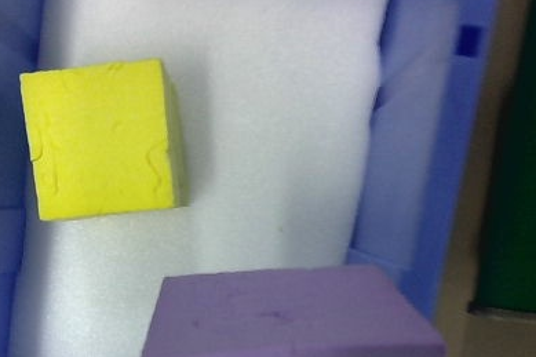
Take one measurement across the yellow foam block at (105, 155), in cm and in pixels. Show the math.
Physical size ≈ 6.0 cm
Edges: (94, 66), (112, 212)
Apparent size = √((112 − 94)² + (212 − 66)²) = 147 px
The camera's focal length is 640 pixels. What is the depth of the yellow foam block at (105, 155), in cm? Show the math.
Depth = focal length × physical size ÷ apparent size = 640 × 6.0 ÷ 147 = 26.1 cm
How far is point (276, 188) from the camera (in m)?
0.324
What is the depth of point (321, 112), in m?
0.320
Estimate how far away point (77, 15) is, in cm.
31.2
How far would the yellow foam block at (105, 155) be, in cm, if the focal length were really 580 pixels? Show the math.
Depth = focal length × physical size ÷ apparent size = 580 × 6.0 ÷ 147 = 23.7 cm
